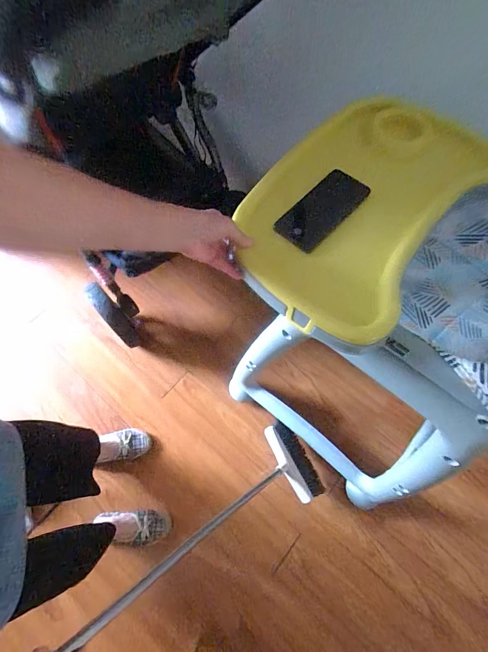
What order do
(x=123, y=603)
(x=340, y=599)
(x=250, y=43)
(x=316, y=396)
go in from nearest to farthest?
1. (x=123, y=603)
2. (x=250, y=43)
3. (x=340, y=599)
4. (x=316, y=396)

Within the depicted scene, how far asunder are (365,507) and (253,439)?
37.2 centimetres

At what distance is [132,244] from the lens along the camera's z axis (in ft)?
1.233

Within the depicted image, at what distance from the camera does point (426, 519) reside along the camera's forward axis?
3.150 feet

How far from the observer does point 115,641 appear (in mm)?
838

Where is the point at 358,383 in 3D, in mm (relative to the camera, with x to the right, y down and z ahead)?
(383, 193, 1086)

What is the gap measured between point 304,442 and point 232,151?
0.953 meters

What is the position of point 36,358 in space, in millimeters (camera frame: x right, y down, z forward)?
(-757, 119, 1181)

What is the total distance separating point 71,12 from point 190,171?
0.804 m

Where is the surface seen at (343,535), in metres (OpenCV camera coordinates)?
(0.281, 0.590, 0.915)

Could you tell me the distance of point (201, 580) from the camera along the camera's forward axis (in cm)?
91.0

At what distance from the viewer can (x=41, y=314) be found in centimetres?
122.5

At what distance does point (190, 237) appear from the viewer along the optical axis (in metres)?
0.412

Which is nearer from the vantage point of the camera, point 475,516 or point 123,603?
point 123,603

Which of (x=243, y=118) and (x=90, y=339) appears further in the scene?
(x=90, y=339)

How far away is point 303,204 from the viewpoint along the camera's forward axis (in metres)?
0.501

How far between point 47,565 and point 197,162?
1163 millimetres

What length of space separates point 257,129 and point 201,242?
0.730 metres

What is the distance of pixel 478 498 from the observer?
3.187ft

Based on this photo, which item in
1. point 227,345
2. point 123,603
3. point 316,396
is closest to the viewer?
point 123,603

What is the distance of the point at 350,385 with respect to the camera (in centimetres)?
109.2

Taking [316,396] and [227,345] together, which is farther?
[227,345]

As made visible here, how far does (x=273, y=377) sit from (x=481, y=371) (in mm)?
822
